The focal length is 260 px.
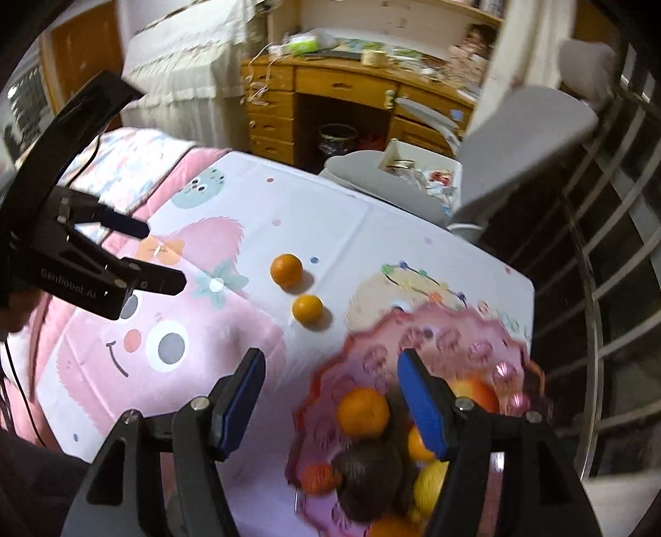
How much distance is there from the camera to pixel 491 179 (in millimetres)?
402

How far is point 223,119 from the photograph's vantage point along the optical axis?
1.21 meters

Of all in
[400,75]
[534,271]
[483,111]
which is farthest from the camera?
[400,75]

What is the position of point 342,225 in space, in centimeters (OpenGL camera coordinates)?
(1.8, 6.4, -38.1)

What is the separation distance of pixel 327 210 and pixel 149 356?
33.3 centimetres

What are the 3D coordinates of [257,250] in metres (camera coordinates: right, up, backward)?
(-0.102, 0.026, -0.347)

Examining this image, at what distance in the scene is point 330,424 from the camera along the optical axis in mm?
190

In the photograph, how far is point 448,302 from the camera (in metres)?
0.32

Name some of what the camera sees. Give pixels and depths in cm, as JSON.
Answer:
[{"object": "dark avocado", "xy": [366, 483], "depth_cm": 14.3}]

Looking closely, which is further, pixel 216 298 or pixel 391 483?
pixel 216 298

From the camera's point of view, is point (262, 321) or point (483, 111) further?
point (483, 111)

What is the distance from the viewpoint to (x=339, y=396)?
20.3 cm

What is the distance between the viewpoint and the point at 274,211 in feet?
1.29

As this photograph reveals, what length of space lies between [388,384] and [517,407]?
160 mm

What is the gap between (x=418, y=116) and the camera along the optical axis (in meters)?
0.74

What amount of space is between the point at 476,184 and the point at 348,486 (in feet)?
1.86

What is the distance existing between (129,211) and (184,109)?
1135mm

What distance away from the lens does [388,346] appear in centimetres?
22.9
